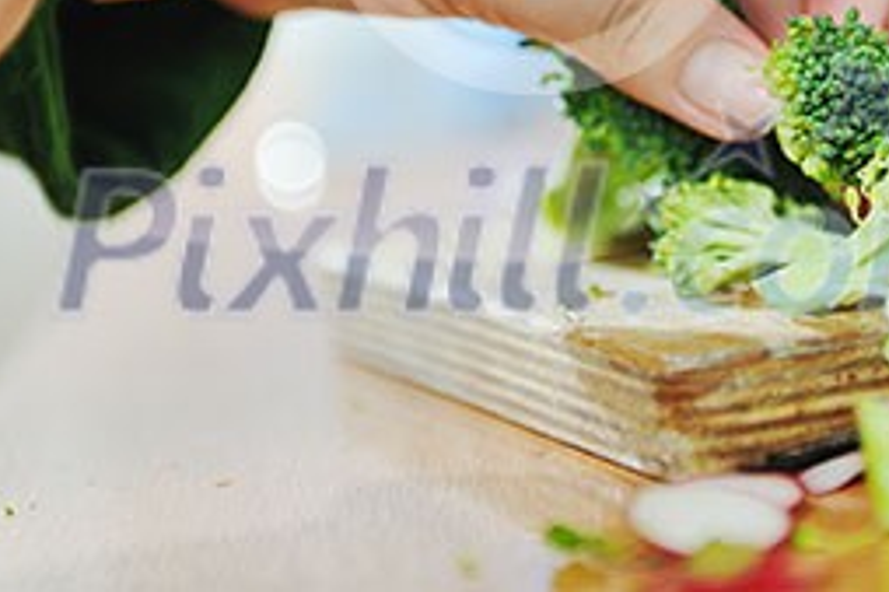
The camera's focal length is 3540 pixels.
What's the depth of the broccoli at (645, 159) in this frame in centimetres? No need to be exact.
70
